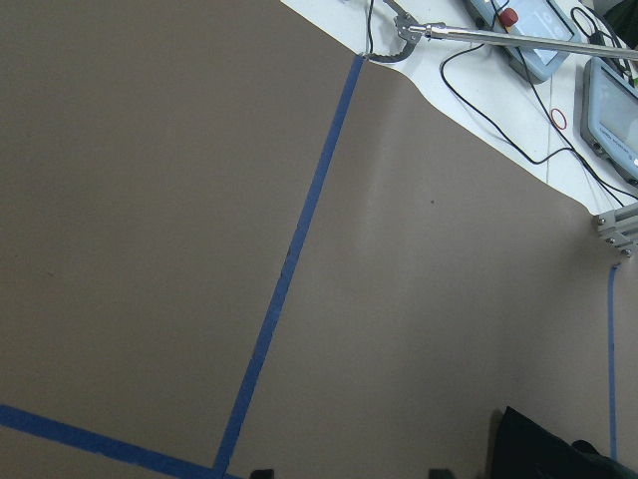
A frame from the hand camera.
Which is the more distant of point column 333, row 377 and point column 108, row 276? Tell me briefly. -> That would be point column 333, row 377.
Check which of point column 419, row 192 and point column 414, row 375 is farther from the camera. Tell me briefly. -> Point column 419, row 192, it's more distant.
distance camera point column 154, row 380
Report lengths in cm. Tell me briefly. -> Looks like 29.2 centimeters.
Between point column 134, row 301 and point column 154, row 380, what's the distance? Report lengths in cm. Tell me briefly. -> roughly 5.2 centimeters
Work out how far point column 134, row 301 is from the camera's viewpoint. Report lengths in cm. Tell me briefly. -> About 30.1 centimeters from the camera.
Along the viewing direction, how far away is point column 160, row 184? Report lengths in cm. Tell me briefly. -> 33.3 centimeters from the camera.
